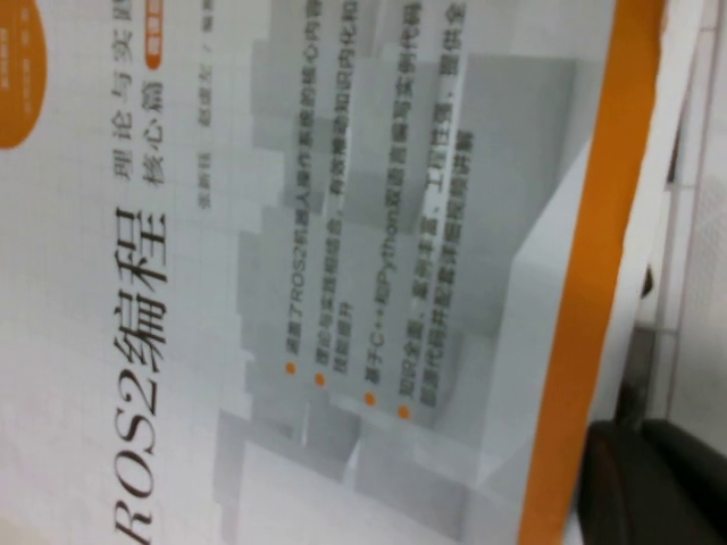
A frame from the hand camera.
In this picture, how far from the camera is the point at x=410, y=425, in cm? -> 13.9 centimetres
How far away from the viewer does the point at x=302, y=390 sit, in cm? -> 15.2 centimetres
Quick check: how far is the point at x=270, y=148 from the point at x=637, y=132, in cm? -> 7.2 centimetres
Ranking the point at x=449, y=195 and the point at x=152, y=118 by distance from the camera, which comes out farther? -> The point at x=152, y=118
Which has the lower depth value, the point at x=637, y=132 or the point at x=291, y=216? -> The point at x=637, y=132
